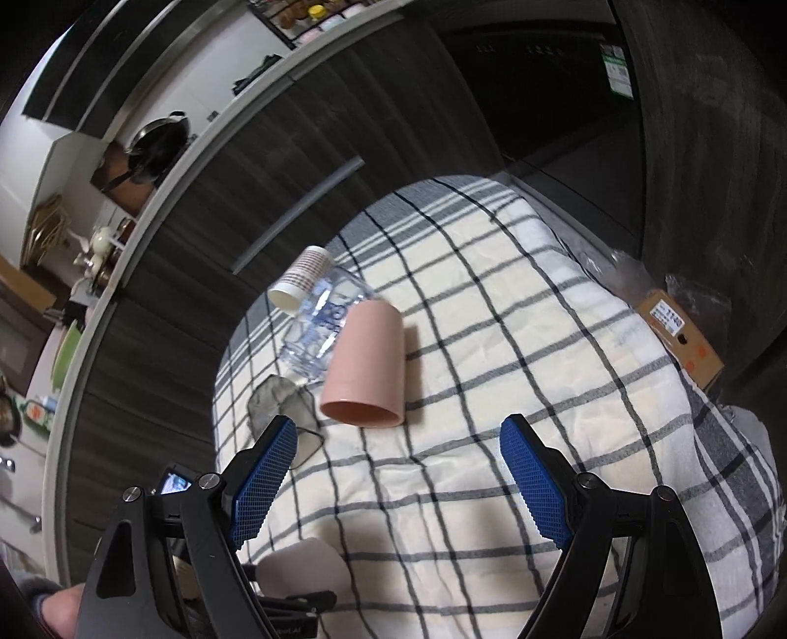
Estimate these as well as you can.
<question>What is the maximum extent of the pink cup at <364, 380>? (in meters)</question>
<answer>0.122 meters</answer>
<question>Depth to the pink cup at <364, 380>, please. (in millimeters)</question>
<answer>238 millimeters</answer>
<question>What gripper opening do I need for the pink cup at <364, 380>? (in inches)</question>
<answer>2.6 inches</answer>
